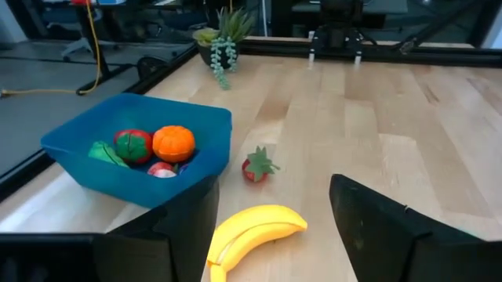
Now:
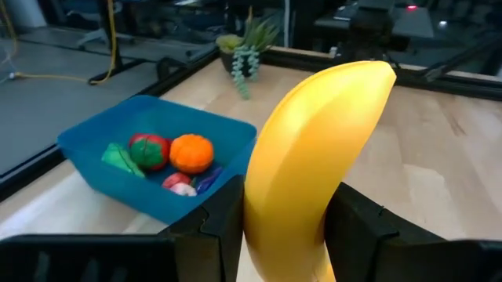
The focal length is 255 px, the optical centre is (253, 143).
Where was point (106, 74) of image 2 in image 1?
[93, 83]
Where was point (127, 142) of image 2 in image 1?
[112, 139]
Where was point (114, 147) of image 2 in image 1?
[99, 145]
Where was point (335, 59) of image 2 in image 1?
[312, 42]
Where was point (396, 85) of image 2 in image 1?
[373, 62]
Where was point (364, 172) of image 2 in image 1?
[341, 145]
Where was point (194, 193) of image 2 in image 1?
[176, 177]
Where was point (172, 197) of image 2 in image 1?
[156, 184]
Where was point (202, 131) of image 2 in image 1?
[183, 122]
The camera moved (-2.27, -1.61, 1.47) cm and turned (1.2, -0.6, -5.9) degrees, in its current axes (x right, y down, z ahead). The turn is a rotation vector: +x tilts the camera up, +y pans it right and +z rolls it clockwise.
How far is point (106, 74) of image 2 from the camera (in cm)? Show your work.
In image 1: (93, 83)
Lens distortion: small
Without the rotation = (93, 83) rotated by (-1.2, 0.6, 5.9) degrees = (104, 73)
Disparity in x = 104 - 106 = -2 px, too small to triangulate
Estimated depth ~ 259.6 cm
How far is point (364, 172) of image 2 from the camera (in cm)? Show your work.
In image 1: (341, 145)
Lens distortion: small
Without the rotation = (341, 145) rotated by (-1.2, 0.6, 5.9) degrees = (343, 160)
Disparity in x = 343 - 364 = -21 px
Pixels from centre = 343 - 253 = 90 px
Depth = (focal length * move right - pixels from centre * move ahead) / disparity = (255 * (-2.27) - 90 * 1.47) / (-21) = (-578.85 - 132.3) / (-21) = -711.15 / (-21) = 33.9 cm
